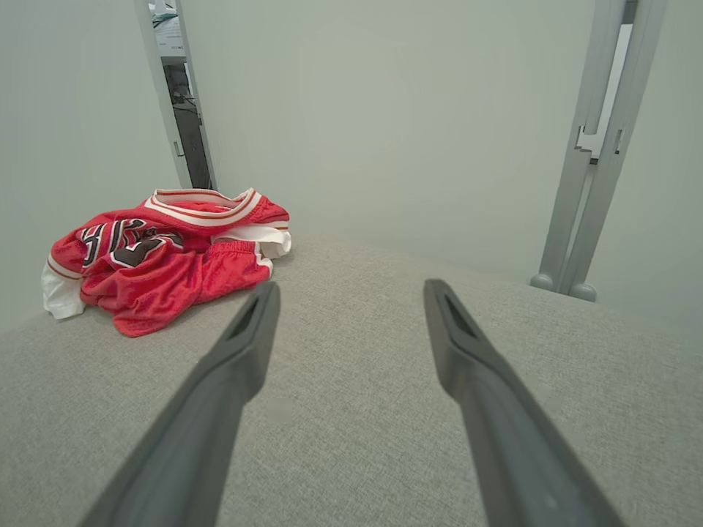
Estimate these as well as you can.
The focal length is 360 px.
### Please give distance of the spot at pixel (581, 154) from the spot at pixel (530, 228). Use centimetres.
approx 14.5 cm

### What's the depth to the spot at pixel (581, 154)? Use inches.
Somewhere near 22.7 in.

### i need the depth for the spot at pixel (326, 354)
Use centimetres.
About 30.8 cm.

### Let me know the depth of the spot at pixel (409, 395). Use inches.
That's 10.5 in.

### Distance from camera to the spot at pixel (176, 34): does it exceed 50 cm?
Yep

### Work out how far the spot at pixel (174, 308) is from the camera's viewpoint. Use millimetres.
353 mm.

